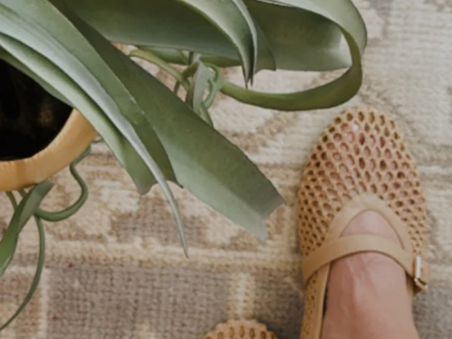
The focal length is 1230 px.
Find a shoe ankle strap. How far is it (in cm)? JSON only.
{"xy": [368, 244], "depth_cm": 88.9}
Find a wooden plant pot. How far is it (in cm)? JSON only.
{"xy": [30, 165], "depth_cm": 63.5}
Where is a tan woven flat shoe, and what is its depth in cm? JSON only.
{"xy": [332, 205], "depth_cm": 89.4}
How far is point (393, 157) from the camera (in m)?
0.893
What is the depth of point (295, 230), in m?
0.913
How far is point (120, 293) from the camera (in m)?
0.892
